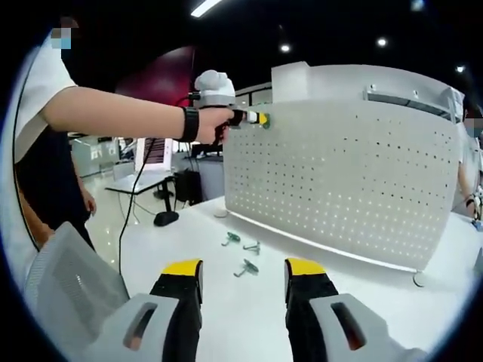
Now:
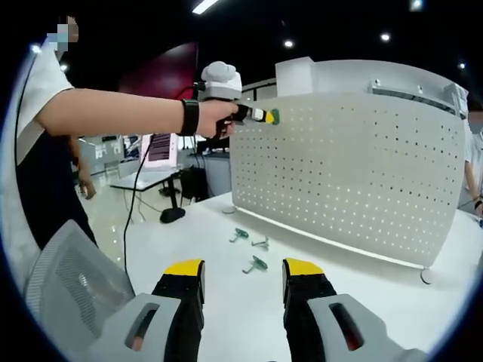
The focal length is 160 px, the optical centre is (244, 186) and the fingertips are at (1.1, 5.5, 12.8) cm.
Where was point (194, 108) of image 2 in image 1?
[194, 114]
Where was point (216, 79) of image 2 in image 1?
[209, 88]
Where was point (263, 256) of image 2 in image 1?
[254, 259]
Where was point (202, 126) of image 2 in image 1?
[202, 132]
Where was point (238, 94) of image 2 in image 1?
[232, 100]
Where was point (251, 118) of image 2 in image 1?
[246, 121]
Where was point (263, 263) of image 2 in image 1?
[254, 266]
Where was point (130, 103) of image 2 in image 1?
[133, 105]
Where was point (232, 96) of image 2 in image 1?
[227, 102]
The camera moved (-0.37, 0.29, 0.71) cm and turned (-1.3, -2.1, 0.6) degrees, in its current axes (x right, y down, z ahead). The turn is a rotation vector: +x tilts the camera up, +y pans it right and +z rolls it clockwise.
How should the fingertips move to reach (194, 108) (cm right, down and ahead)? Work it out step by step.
In image 1: (194, 114)
Lens distortion: too large to triangulate
Estimated depth ≈ 20.7 cm
Right of the camera ≈ -7.3 cm
Down from the camera ≈ -11.6 cm
From the fingertips = (right, down, depth) − fingertips = (-7.3, -11.6, 20.7) − (1.1, 5.5, 12.8) = (-8.4, -17.1, 7.9) cm
Between the fingers? no
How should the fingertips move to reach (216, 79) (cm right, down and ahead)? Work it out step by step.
In image 1: (209, 88)
Lens distortion: too large to triangulate
Estimated depth ≈ 22.7 cm
Right of the camera ≈ -4.8 cm
Down from the camera ≈ -18.5 cm
From the fingertips = (right, down, depth) − fingertips = (-4.8, -18.5, 22.7) − (1.1, 5.5, 12.8) = (-5.9, -24.0, 9.9) cm
Between the fingers? no
